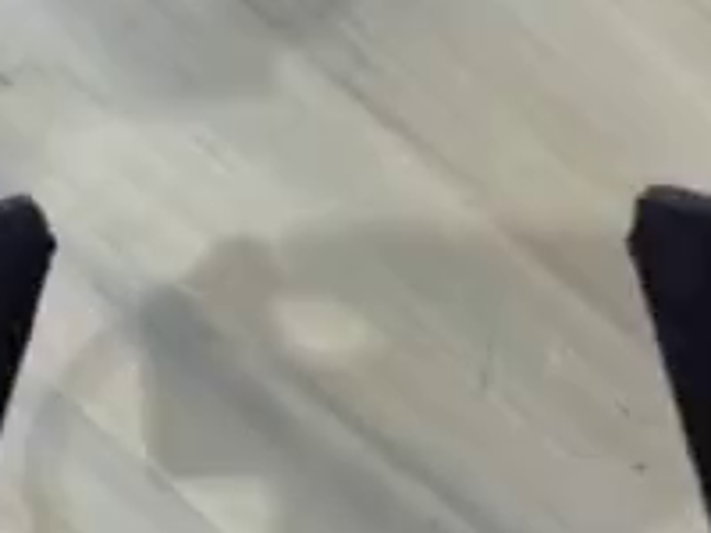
(1) How far from the camera would you say the spot at pixel (410, 111) is? I need it in m.
Solution: 0.463 metres
(2) What depth would a depth sensor at the camera report for the spot at pixel (417, 353)? I need it in m.
Solution: 0.469 metres
(3) How far does the spot at pixel (428, 456) lie from the point of view of this shot? I need it in m.
Solution: 0.472 metres
(4) What is the distance between the spot at pixel (428, 456) and the spot at pixel (410, 111), measured point to point? I need it in m.
Solution: 0.123 metres
(5) depth from camera for the spot at pixel (378, 467)
I need it in m.
Solution: 0.471 metres
(6) Could you estimate how far the spot at pixel (101, 51) is from the camera? I need it in m.
Solution: 0.454 metres
(7) depth from camera for the spot at pixel (364, 101)
I need it in m.
Solution: 0.461 metres
(8) Based on this photo, what's the distance between the spot at pixel (378, 467) and the spot at pixel (364, 101)? I need it in m.
Solution: 0.130 metres
